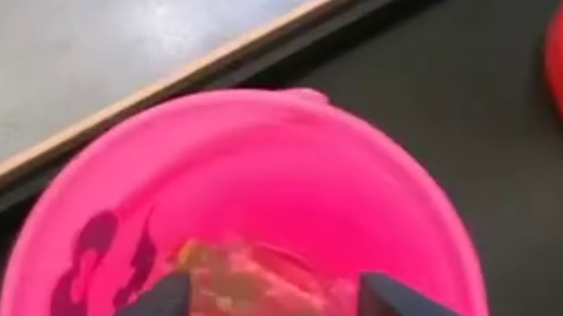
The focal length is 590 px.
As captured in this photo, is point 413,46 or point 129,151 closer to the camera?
point 129,151

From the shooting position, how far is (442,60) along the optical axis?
1.152 ft

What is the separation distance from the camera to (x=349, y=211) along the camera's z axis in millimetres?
228

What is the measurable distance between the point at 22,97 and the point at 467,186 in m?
1.17

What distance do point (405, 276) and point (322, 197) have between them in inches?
1.76

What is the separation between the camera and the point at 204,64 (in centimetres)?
32.6

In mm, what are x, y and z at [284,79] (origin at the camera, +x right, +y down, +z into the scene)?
(0, -43, 334)

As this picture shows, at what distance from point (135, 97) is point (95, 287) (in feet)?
0.43

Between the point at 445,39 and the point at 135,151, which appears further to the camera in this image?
the point at 445,39

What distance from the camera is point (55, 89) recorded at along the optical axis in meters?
1.28

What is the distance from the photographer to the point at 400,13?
359 mm

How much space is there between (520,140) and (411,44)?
8.0 centimetres

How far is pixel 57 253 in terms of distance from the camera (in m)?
0.19

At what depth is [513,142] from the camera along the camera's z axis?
1.079 ft

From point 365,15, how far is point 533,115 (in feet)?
0.34

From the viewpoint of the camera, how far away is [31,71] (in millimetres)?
1293

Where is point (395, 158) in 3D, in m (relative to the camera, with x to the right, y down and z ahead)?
(0.035, 0.001, 0.192)

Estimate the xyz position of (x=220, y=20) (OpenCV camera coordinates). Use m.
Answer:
(-0.145, -0.313, 1.369)

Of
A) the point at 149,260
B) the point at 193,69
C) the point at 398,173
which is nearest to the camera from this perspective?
the point at 398,173

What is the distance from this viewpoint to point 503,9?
1.207 feet

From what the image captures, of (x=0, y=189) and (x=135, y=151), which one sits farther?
(x=0, y=189)

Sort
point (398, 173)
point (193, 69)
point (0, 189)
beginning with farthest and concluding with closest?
1. point (193, 69)
2. point (0, 189)
3. point (398, 173)

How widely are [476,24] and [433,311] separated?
305 mm
